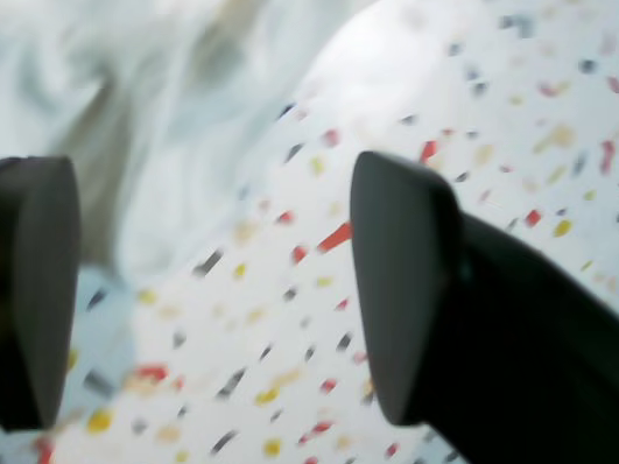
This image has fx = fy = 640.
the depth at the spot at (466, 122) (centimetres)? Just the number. 30
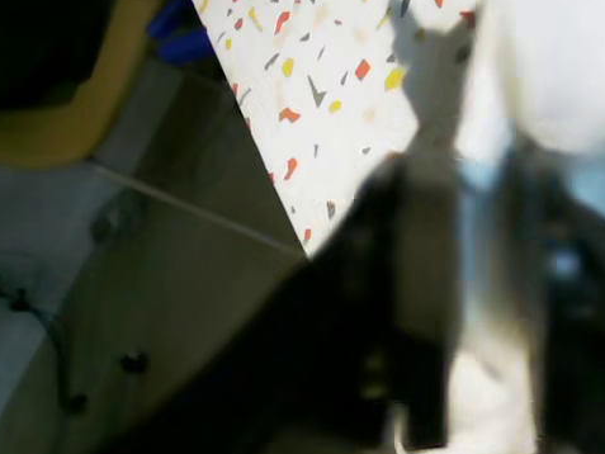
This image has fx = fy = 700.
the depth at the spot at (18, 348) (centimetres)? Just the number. 351
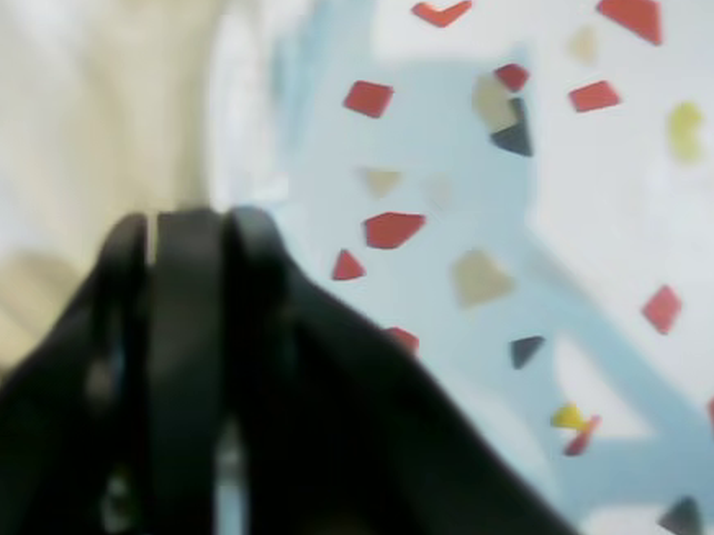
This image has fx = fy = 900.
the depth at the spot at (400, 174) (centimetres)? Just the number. 18
